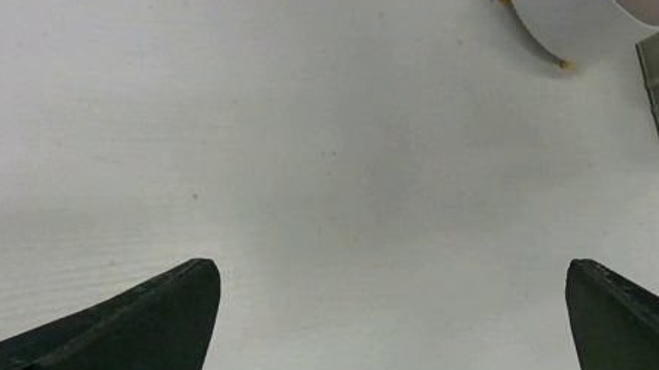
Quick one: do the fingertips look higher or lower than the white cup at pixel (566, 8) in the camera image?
lower
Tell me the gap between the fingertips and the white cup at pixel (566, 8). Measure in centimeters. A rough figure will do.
39 cm
